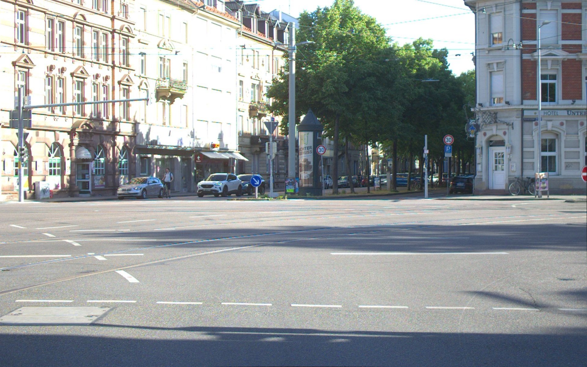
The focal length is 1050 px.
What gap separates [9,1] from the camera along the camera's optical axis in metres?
59.1

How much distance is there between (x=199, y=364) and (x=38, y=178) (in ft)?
186

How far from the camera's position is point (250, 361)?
7.92m

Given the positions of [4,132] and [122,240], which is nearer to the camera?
[122,240]

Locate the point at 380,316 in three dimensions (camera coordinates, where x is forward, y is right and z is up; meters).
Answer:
(10.29, 0.87, -1.34)

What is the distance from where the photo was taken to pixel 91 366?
7.61 meters

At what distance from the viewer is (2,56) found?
5803cm

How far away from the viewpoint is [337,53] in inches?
2603

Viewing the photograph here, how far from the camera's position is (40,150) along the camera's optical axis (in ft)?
206

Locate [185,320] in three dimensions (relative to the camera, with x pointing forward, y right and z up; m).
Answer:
(9.71, -0.99, -1.30)

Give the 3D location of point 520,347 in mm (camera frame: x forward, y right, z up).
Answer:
(8747, 1914, -1390)

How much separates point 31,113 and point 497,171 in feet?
86.4

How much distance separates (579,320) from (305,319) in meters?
2.69

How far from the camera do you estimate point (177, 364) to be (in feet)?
25.6

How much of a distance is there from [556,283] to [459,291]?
1.62 meters

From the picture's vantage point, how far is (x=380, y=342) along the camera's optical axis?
29.4ft

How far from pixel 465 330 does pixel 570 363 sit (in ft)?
5.47

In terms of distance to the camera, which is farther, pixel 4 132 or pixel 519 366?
pixel 4 132

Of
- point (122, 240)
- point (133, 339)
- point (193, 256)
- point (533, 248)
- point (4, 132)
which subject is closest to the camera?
point (133, 339)

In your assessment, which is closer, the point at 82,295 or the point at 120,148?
the point at 82,295

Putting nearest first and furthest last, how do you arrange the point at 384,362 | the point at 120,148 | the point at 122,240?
1. the point at 384,362
2. the point at 122,240
3. the point at 120,148

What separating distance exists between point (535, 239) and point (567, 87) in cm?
3900

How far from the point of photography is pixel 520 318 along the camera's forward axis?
10239 mm
